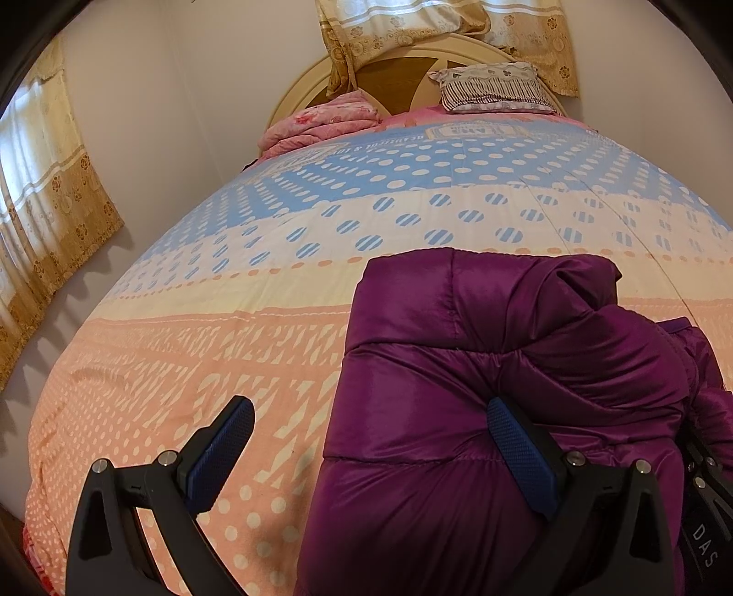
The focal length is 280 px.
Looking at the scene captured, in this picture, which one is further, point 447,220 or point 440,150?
point 440,150

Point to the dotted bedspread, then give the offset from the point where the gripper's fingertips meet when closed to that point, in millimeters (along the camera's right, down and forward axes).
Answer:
(229,321), offset (-136, -29, 124)

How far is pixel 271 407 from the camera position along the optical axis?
0.169m

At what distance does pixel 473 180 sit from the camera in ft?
1.178

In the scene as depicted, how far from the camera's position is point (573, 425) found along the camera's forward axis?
8.1 cm

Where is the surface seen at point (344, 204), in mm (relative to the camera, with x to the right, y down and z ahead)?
(-35, -161, 386)

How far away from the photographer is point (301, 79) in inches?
48.06

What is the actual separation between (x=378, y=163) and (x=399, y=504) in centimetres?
57.8

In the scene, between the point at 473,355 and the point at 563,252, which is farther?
the point at 563,252

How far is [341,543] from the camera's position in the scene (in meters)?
0.067

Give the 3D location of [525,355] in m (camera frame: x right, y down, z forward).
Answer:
(0.056, 0.014, 0.089)

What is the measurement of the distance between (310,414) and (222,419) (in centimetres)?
8.1

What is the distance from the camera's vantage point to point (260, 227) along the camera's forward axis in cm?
41.7

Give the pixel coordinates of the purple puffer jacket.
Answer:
[481, 390]

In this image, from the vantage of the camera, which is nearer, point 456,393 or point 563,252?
point 456,393

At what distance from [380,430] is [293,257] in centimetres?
25.9

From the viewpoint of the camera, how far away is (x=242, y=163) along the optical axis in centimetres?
172.9

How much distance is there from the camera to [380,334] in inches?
4.02

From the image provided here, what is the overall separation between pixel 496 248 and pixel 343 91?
160.4cm
